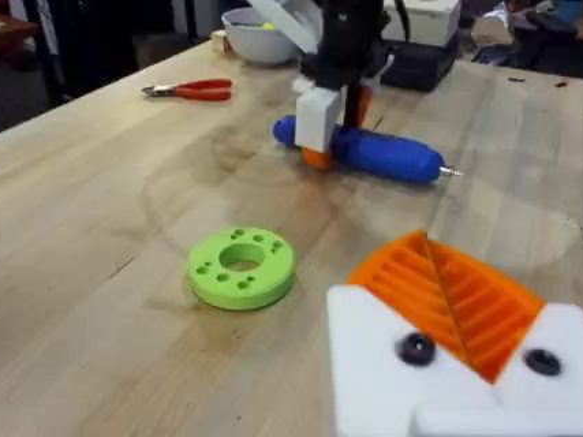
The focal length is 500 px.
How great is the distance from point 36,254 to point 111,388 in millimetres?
176

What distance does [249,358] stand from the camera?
1.159 feet

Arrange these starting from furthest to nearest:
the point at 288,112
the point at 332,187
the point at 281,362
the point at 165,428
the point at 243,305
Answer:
the point at 288,112, the point at 332,187, the point at 243,305, the point at 281,362, the point at 165,428

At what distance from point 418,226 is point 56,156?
1.396ft

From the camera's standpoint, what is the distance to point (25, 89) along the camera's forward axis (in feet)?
10.612

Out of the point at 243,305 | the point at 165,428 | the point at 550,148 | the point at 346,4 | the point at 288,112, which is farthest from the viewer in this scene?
the point at 288,112

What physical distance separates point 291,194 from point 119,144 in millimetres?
243

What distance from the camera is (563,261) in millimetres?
448

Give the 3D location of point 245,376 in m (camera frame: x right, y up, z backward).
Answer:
(-0.032, -0.109, -0.341)

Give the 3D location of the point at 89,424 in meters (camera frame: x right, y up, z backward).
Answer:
(-0.126, -0.129, -0.311)

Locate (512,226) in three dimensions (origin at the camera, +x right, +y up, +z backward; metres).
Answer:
(0.220, -0.008, -0.490)

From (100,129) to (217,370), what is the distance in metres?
0.433

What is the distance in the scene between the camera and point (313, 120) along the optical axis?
0.508 m

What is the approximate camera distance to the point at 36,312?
1.279ft

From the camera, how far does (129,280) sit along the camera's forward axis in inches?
16.54

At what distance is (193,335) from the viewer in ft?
1.217

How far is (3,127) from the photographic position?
277.4 centimetres

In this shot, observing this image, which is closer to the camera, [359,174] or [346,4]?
[346,4]

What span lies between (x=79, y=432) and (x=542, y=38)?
1.743 metres

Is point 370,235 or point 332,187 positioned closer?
point 370,235

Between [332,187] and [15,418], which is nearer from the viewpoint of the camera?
[15,418]

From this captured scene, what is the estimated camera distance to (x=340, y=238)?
47.1 centimetres

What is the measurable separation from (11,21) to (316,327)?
1545 millimetres
